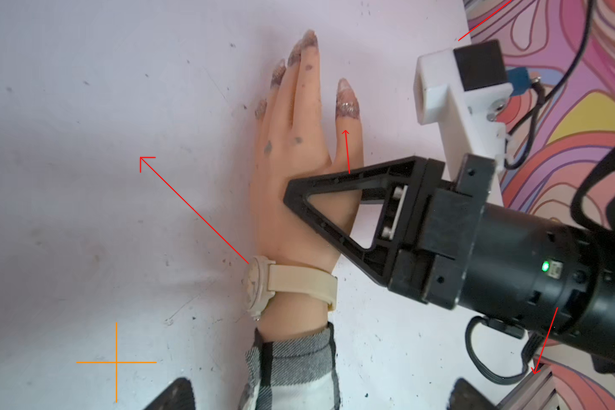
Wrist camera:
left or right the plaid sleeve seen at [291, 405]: left
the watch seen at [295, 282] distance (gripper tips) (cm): 8
